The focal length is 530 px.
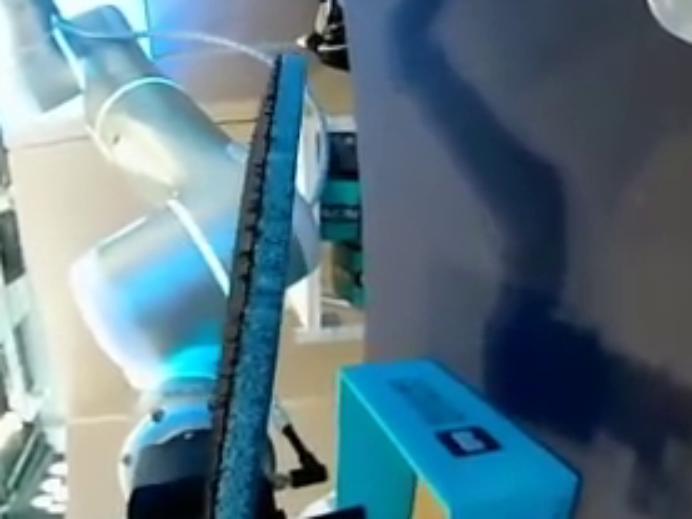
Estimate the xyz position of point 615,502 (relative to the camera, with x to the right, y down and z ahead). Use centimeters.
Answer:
(24.1, 18.8, 37.2)

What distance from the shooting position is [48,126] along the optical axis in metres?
1.960

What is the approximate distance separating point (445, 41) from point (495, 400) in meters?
0.433

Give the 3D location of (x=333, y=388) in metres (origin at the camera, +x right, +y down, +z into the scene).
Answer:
(-0.058, 0.686, 2.787)

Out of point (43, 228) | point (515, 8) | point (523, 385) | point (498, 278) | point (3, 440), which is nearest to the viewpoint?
point (515, 8)

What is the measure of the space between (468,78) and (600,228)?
0.264 metres

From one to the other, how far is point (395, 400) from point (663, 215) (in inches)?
15.10

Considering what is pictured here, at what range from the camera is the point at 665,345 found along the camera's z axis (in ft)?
1.109

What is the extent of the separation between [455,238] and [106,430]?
8.120ft

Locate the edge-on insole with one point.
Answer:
(243, 475)

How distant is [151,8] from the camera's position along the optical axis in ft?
6.059

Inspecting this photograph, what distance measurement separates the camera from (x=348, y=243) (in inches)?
75.87

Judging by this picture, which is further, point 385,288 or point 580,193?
point 385,288

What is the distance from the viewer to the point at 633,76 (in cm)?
34.6

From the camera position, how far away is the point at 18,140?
194.2 cm

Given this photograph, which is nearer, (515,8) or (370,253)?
(515,8)

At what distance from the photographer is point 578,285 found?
0.443 meters

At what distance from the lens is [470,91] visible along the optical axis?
0.590 meters
